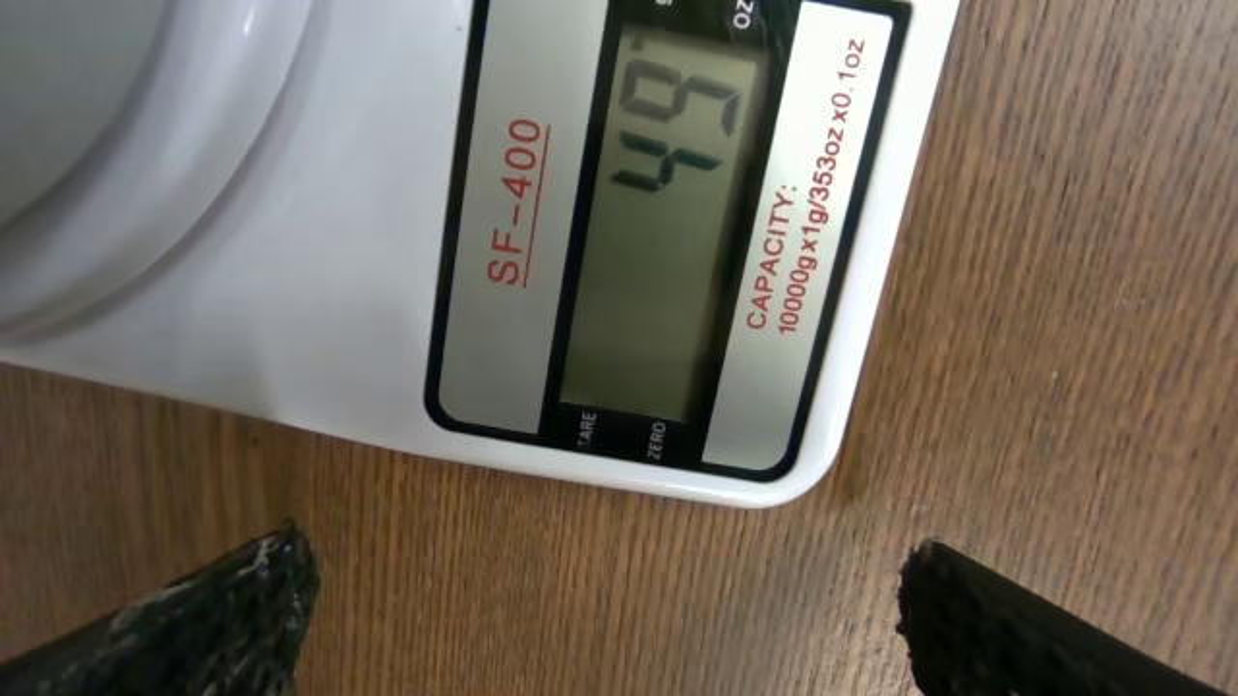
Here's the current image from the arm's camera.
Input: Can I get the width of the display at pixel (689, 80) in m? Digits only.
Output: 0.020
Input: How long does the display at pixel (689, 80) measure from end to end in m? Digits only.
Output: 0.052
